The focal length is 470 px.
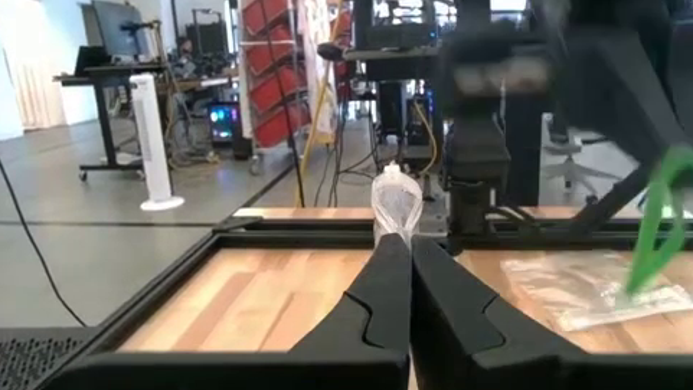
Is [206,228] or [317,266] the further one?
[206,228]

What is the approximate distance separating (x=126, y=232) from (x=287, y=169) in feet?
5.040

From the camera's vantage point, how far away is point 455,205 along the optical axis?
2.084 feet

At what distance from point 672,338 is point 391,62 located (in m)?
0.756

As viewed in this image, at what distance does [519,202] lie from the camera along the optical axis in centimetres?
91.4

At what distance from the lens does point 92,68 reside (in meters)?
3.594

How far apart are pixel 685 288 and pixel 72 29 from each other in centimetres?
629.9

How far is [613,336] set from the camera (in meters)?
0.431

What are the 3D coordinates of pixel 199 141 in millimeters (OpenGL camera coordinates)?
(-1410, 515, -4536)

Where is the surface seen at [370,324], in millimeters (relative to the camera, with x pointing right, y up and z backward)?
(3, -18, -64)

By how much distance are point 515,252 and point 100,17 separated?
395.7cm

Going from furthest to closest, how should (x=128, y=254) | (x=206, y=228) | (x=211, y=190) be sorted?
(x=211, y=190), (x=206, y=228), (x=128, y=254)

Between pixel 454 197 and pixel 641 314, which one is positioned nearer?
pixel 641 314

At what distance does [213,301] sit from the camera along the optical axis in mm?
549

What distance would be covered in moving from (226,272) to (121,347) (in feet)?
0.555

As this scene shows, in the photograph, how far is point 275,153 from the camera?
13.846ft

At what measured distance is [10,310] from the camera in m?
2.035

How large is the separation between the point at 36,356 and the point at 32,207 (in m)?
3.293

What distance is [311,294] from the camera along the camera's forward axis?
0.550 metres

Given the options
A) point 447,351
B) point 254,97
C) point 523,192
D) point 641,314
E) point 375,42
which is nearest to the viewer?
point 447,351

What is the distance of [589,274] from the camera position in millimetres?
548

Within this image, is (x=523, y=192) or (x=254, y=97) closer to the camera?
(x=523, y=192)

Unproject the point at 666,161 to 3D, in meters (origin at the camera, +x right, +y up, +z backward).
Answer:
(0.126, 0.013, -0.178)
